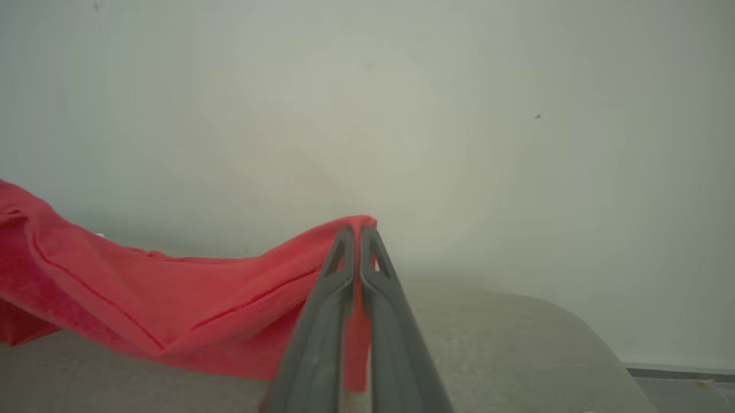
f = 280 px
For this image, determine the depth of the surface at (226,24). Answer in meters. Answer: 0.331 meters
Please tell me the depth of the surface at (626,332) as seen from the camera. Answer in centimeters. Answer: 56.5 centimeters
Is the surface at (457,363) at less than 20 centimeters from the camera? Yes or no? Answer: no
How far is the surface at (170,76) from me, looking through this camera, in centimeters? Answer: 36.3 centimeters
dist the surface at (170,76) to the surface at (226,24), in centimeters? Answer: 10.6 centimeters
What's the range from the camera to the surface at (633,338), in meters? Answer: 0.570 meters
